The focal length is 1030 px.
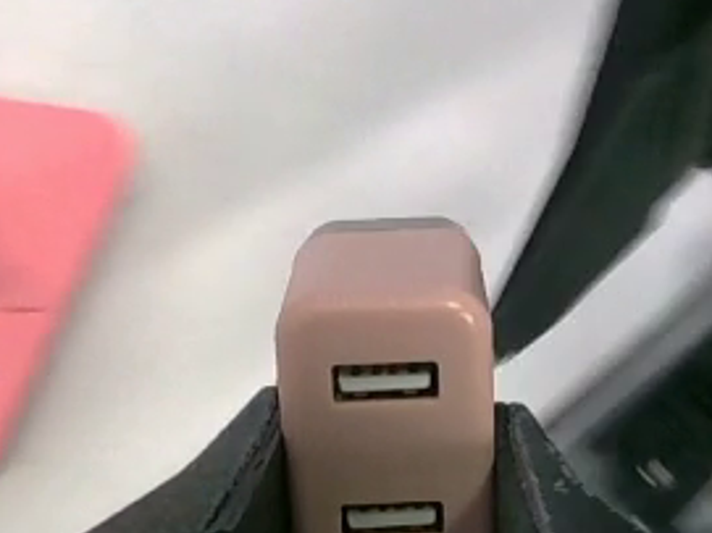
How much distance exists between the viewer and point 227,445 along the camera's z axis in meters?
0.118

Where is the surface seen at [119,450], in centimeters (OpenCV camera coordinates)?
(-8.8, 7.0, 39.5)

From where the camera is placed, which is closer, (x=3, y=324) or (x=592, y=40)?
(x=3, y=324)

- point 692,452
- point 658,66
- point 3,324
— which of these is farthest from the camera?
point 692,452

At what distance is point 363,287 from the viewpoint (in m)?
0.123

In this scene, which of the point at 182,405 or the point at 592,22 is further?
the point at 592,22

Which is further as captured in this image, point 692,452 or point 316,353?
point 692,452

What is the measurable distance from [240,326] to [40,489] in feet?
0.337

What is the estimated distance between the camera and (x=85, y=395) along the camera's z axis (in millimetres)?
393

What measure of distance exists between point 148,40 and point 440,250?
1.107 ft

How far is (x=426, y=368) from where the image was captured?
0.400 feet

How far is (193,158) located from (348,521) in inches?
12.97

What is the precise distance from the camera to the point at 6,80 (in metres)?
0.409

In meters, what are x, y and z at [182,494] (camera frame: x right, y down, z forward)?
(-0.017, 0.023, 0.105)

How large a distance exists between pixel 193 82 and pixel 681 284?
30.9 centimetres

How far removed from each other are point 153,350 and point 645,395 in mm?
268

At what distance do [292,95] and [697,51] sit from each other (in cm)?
29.8

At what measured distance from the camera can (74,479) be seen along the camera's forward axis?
0.384 m

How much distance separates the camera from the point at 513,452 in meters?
0.119

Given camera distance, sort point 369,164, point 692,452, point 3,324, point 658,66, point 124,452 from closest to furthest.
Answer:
point 658,66
point 3,324
point 124,452
point 369,164
point 692,452

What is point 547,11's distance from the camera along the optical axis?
23.03 inches

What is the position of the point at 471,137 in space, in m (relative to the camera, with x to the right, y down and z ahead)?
(0.060, -0.066, 0.529)

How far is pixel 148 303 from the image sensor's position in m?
0.416
